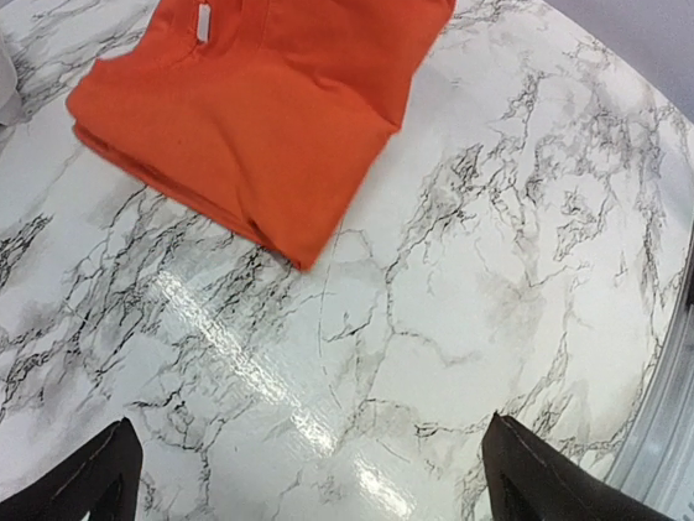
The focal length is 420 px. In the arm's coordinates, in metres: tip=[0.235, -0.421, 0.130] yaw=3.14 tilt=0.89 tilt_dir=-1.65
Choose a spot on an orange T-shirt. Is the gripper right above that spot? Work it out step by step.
Orange T-shirt: pixel (265, 76)
Where the gripper would land: (291, 436)
Gap right in the image ≈ -0.020 m
Gap up in the image ≈ 0.208 m
Image right, in the arm's axes = (cos(yaw), sin(yaw)) = (cos(3.14), sin(3.14)) = (-1.000, 0.002)
Image up, in the arm's axes = (-sin(yaw), cos(yaw)) = (-0.002, -1.000)
Move = gap right × image right + gap up × image up = -0.020 × (-1.000, 0.002) + 0.208 × (-0.002, -1.000) = (0.020, -0.208) m
Target = tip + move = (0.235, -0.421) + (0.020, -0.208) = (0.255, -0.629) m
Length of the move = √(0.020² + (-0.208)²) = 0.209 m
Lined up (within 0.02 m)? 0.209 ≥ 0.02, so no
